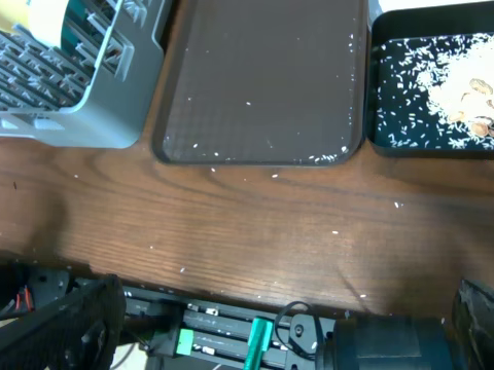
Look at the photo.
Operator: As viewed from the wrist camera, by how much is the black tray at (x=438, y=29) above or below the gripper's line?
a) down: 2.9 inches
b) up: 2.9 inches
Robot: b)
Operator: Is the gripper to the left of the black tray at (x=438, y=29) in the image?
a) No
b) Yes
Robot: b)
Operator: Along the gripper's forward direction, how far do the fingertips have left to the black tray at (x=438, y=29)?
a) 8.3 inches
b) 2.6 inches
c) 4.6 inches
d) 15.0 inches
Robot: d)
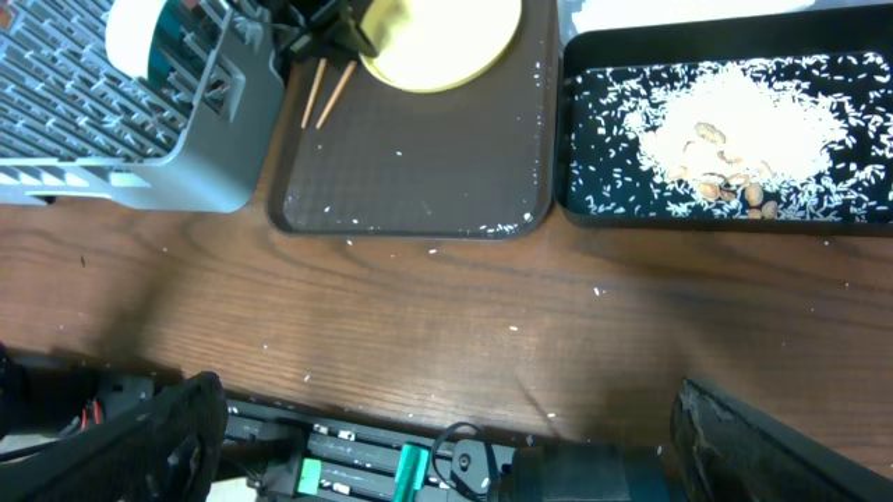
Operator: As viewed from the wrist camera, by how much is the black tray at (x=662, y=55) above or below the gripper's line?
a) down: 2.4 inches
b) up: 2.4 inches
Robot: b)
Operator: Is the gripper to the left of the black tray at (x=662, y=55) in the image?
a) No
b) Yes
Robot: b)
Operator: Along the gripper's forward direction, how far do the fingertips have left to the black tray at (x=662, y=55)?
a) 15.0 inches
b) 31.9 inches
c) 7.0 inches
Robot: a)
